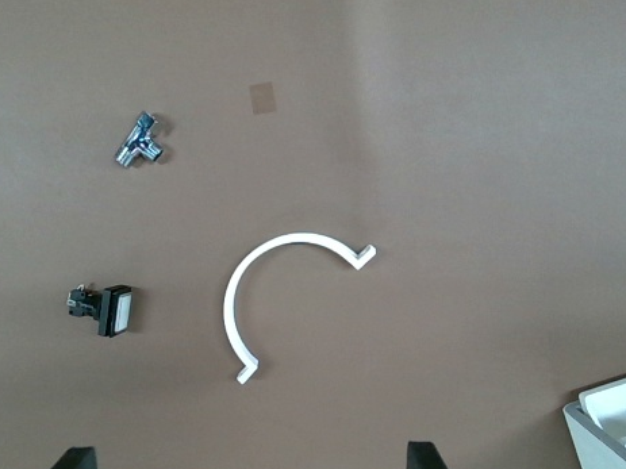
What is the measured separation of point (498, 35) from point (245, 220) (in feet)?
1.036

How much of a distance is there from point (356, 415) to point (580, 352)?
250 millimetres

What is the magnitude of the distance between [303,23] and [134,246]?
287 millimetres

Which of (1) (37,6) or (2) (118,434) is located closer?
(1) (37,6)

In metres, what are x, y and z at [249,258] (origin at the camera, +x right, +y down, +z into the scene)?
(-0.066, 0.025, 0.542)

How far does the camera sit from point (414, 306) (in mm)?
559

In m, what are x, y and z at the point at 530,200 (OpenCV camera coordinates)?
(0.225, -0.035, 0.554)

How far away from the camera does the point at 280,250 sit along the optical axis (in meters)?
0.550

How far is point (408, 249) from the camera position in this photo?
0.554 meters

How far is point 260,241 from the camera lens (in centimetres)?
54.9

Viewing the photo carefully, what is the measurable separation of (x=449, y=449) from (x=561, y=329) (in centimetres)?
17.8

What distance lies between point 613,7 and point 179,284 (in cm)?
52.1

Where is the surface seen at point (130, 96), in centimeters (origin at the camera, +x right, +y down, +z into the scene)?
(-18.8, -14.1, 53.4)

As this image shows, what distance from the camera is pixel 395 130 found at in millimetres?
544

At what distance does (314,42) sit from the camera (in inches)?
21.07

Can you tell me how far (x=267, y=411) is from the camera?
22.18 inches

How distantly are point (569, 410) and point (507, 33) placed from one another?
395 millimetres

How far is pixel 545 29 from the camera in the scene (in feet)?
1.774

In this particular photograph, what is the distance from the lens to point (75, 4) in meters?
0.525
